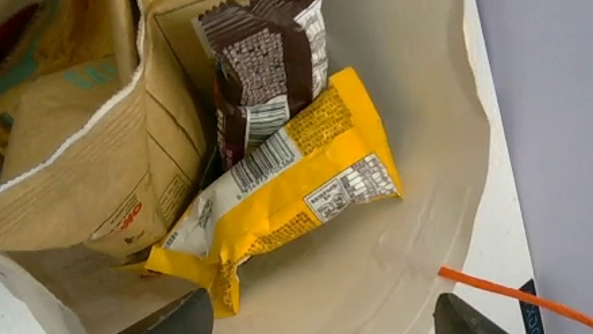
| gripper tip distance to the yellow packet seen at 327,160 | 9.2 cm |
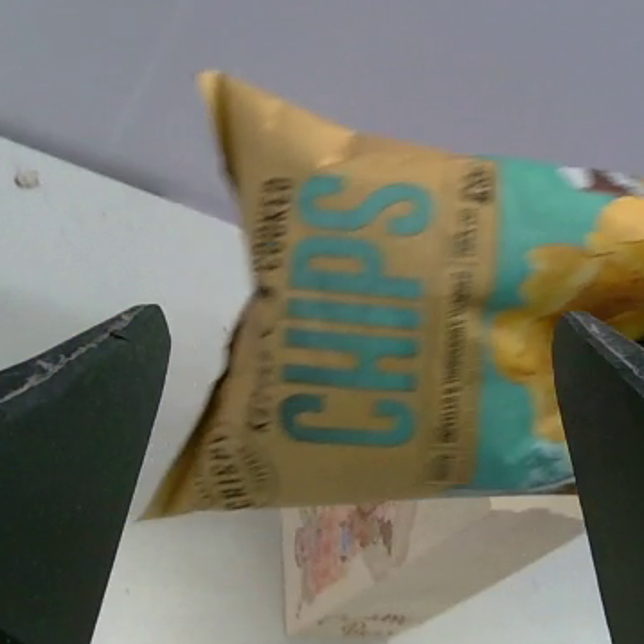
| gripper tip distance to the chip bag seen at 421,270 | 12.5 cm |
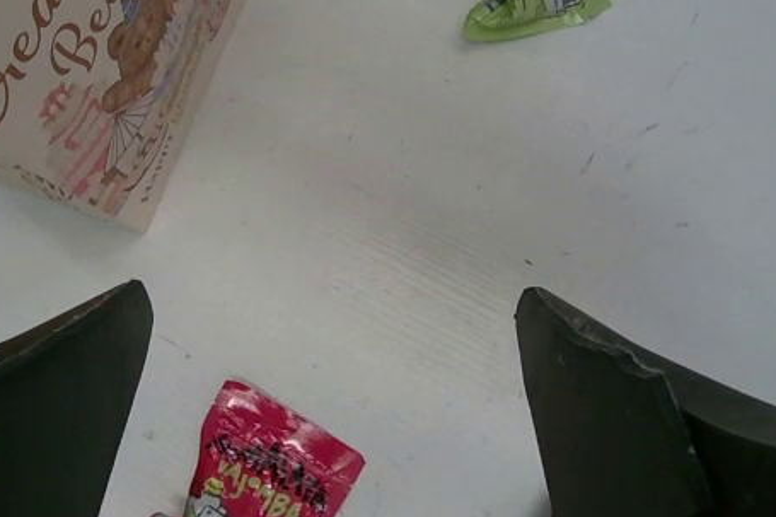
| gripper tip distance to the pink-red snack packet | 24.6 cm |
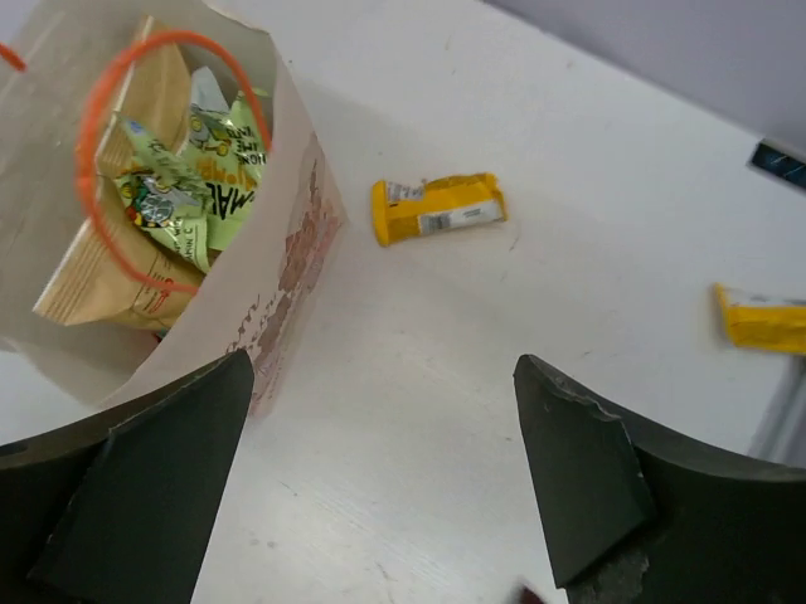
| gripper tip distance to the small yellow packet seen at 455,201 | 34.4 cm |
